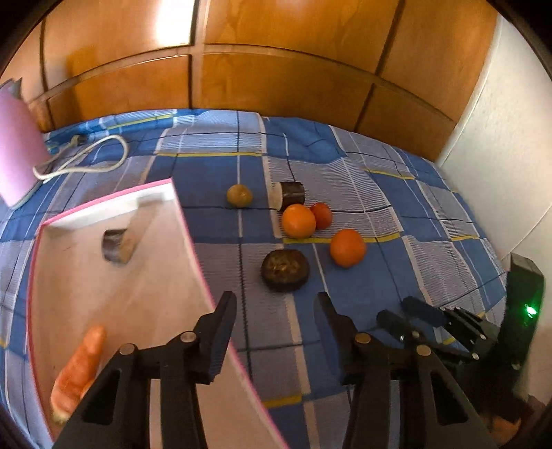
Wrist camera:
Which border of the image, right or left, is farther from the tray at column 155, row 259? right
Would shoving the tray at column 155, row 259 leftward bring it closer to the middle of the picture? no
